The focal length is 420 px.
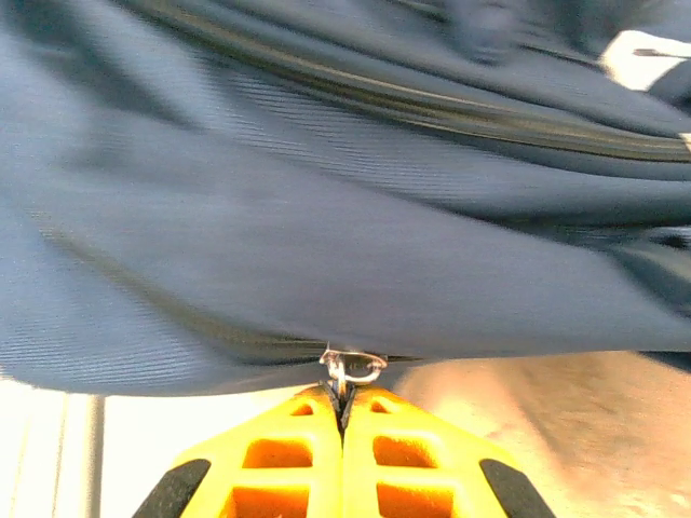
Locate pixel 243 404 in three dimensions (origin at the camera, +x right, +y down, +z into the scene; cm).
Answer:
(-5.8, 8.2, 23.6)

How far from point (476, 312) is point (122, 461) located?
0.244 metres

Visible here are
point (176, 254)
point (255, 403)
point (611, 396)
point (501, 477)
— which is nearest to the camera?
point (501, 477)

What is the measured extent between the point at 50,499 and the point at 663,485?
305 mm

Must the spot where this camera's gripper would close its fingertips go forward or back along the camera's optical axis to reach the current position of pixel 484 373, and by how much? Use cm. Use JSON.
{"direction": "forward", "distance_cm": 10.6}

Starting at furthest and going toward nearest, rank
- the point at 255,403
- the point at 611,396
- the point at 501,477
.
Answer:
the point at 255,403 → the point at 611,396 → the point at 501,477

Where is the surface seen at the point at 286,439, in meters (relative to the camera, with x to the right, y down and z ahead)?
(-0.010, 0.031, 0.072)

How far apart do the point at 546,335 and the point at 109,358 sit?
0.297 feet

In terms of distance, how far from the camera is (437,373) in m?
0.206

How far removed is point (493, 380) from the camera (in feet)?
0.642

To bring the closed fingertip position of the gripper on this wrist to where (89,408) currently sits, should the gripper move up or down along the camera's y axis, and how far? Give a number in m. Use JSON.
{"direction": "down", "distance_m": 0.063}

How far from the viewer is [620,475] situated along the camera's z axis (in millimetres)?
159

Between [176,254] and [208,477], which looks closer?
[208,477]

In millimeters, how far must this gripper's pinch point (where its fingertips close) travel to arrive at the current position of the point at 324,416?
18

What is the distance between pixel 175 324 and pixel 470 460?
0.197ft

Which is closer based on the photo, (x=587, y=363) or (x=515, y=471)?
(x=515, y=471)

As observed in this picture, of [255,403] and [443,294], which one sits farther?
[255,403]

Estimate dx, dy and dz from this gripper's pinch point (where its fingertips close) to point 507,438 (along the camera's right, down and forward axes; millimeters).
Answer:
(68, 42, 86)

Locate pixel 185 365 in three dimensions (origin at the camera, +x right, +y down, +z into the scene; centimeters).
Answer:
(-3.2, 2.1, 8.4)

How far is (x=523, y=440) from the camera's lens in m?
0.177

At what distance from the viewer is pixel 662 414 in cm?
16.7

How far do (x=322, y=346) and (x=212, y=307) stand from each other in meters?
0.024

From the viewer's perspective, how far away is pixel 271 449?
0.072 metres

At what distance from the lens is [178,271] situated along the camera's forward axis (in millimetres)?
81

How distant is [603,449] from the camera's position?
16.6 centimetres

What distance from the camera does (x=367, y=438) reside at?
0.069 metres
